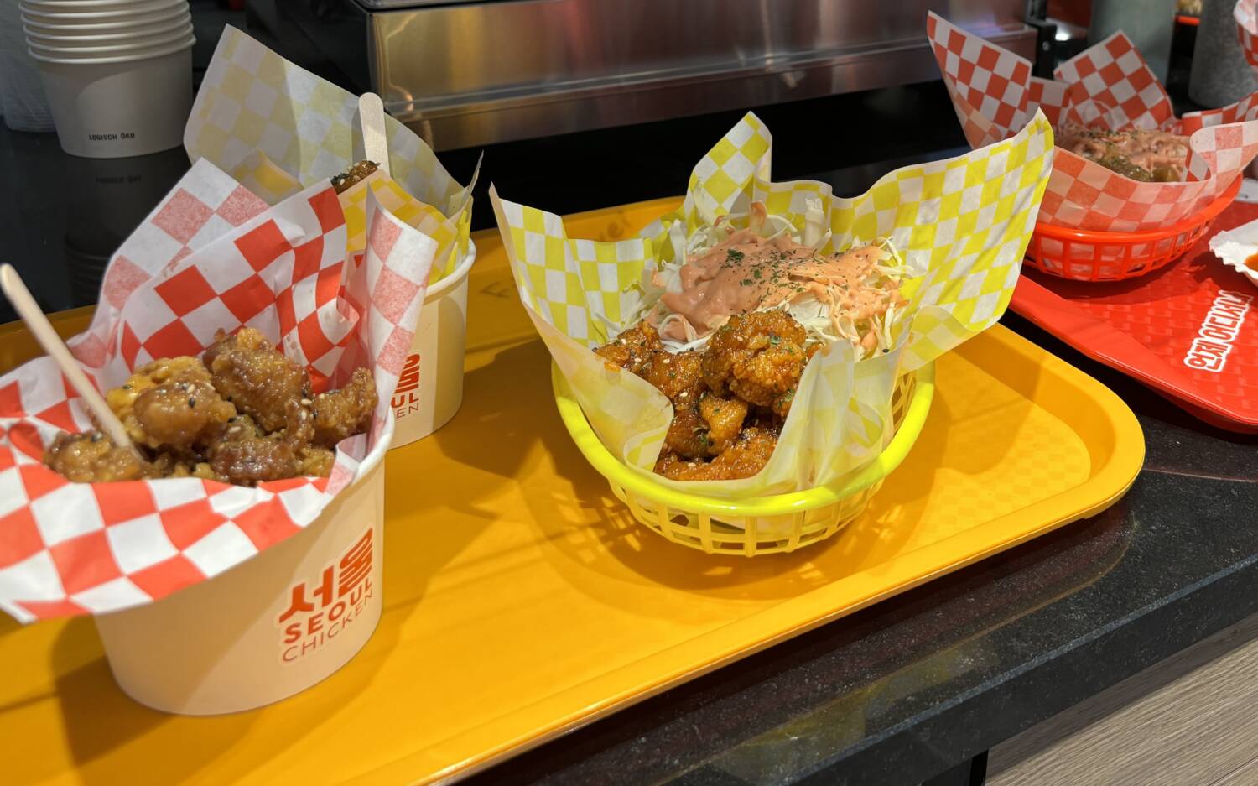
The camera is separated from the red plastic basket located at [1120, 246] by 756 mm.
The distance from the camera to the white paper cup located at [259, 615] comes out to 515 mm.
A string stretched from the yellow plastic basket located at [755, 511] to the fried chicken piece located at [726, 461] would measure 42 mm.
